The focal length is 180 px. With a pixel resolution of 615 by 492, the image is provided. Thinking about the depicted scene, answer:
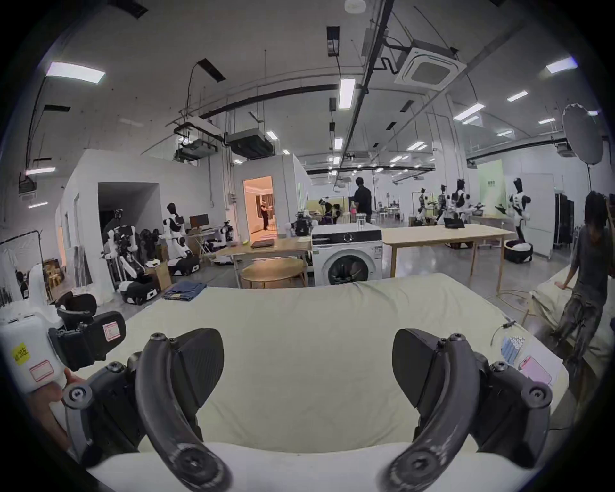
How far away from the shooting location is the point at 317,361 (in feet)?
1.695

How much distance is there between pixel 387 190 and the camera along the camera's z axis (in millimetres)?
7080

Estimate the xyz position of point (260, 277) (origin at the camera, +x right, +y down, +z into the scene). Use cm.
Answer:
(-46.8, 30.8, 175.8)

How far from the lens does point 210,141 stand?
491.7 cm

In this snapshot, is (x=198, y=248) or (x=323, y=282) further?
(x=198, y=248)

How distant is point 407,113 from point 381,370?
29.943 ft

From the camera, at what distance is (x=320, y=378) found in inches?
17.68

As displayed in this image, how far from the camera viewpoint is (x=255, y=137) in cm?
455.5

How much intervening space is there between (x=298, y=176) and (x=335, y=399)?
698.8cm

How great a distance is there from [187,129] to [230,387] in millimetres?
6024

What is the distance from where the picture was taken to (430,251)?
3.448m

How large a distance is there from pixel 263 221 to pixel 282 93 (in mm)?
4658

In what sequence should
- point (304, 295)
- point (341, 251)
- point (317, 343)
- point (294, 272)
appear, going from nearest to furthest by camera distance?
point (317, 343), point (304, 295), point (341, 251), point (294, 272)

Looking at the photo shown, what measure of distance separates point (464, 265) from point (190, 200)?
23.492ft

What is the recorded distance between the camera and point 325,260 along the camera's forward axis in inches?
58.29

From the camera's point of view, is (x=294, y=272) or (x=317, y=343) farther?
(x=294, y=272)

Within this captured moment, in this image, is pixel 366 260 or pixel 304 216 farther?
pixel 304 216

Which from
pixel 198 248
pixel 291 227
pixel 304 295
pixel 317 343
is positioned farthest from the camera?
pixel 198 248

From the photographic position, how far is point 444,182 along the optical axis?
15.872ft

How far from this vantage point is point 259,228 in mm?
6884

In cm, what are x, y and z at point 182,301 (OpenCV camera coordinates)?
(-79.3, 35.4, 94.8)

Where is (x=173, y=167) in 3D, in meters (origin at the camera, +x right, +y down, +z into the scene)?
(-3.982, -2.353, 4.114)

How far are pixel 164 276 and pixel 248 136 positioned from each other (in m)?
4.231
